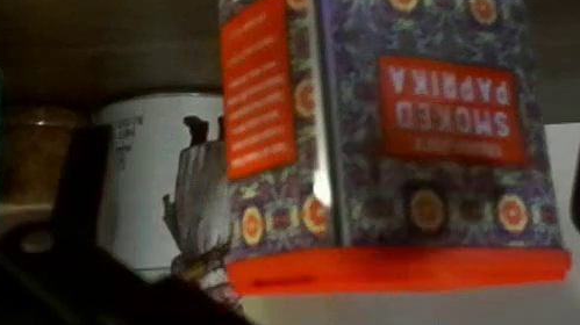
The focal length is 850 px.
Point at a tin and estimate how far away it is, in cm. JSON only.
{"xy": [388, 167], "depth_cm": 15.6}
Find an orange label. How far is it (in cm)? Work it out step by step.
Pixel: (450, 115)
Endpoints: (449, 160), (455, 65)
Size in pixels = sqrt((455 - 449)^2 + (160 - 65)^2) = 95 px
Physical size ≈ 2.0 cm
Depth = focal length * physical size / size in pixels = 850 * 2.0 / 95 = 17.9 cm
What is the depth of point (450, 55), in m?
0.17
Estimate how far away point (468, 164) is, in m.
0.16
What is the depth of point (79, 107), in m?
0.34
